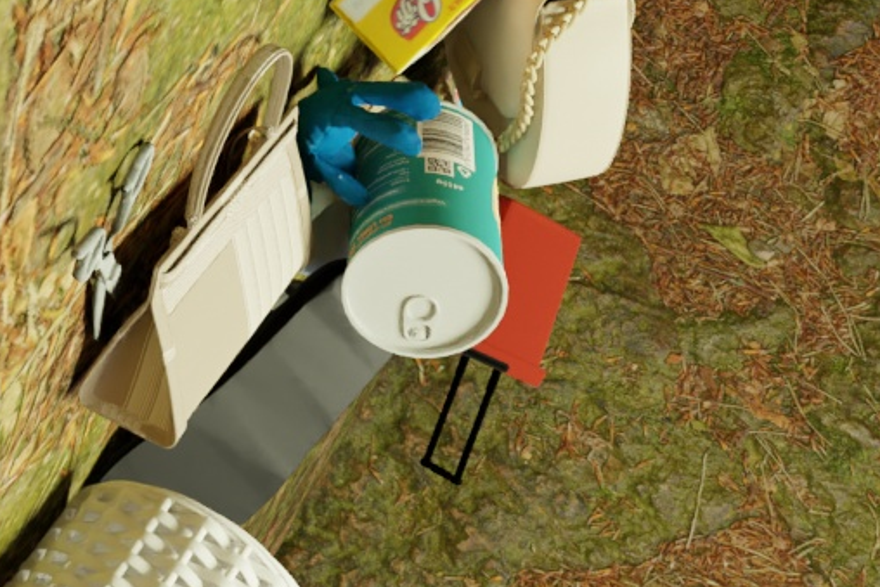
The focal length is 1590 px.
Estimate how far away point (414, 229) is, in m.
0.963
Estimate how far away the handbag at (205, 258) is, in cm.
85.7
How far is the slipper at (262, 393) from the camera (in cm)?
107.6
